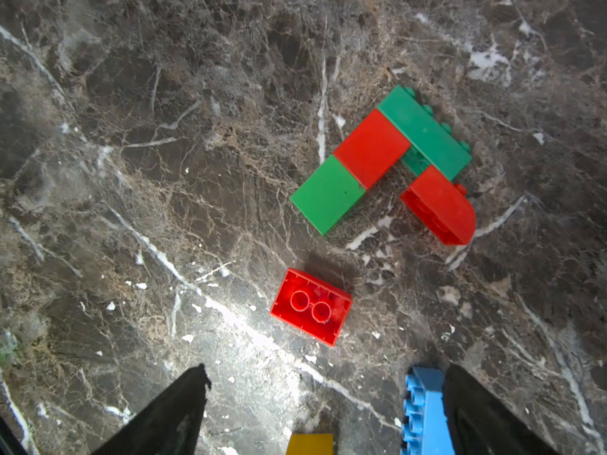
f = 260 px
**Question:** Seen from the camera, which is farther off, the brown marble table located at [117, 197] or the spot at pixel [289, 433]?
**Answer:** the brown marble table located at [117, 197]

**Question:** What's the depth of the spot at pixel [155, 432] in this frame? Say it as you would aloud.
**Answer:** seven centimetres

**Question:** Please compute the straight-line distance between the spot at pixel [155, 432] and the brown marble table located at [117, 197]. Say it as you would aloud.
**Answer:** twenty centimetres

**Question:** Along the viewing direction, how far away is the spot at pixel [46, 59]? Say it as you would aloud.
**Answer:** twenty-four centimetres

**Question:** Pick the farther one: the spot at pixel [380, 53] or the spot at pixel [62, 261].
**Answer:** the spot at pixel [62, 261]

